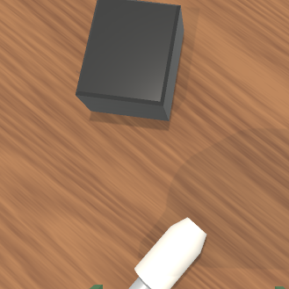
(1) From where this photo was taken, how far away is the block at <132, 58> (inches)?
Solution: 6.5 inches
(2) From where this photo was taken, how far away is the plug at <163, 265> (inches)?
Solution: 6.1 inches
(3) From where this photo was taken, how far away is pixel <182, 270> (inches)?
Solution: 6.2 inches
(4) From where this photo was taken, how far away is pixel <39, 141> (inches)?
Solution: 7.5 inches
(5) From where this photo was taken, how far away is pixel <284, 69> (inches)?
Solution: 7.0 inches
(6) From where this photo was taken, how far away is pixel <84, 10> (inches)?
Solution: 7.9 inches
